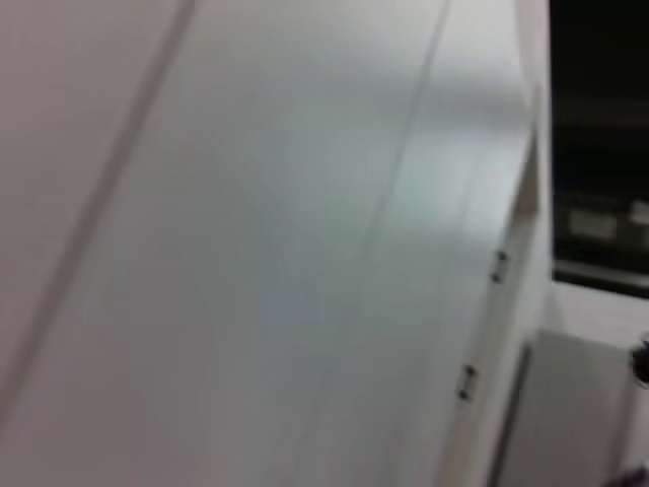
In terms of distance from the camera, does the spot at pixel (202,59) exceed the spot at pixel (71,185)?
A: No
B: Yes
B

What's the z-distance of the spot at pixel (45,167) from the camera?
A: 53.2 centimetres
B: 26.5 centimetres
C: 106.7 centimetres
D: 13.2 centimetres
B

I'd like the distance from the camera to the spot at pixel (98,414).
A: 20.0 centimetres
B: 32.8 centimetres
B

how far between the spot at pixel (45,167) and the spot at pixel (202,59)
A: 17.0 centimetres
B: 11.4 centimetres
B

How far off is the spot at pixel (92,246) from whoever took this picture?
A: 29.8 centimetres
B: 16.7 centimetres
A

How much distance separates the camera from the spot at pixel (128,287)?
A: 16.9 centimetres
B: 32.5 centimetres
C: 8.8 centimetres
B

